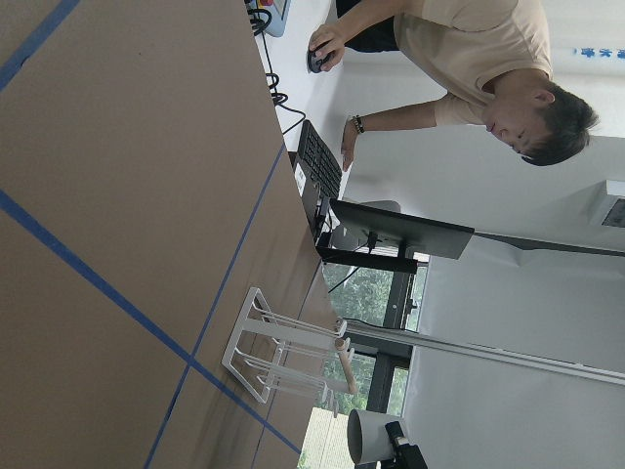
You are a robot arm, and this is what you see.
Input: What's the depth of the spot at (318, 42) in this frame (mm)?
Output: 1147 millimeters.
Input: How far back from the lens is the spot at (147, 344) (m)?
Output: That's 0.493 meters.
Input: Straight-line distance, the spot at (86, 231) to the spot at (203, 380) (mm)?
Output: About 323 millimeters, straight-line.
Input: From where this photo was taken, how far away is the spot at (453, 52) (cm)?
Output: Close to 131.8 centimeters.
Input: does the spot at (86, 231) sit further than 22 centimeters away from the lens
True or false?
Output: true
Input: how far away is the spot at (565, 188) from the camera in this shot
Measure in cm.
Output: Approximately 240.1 centimeters.
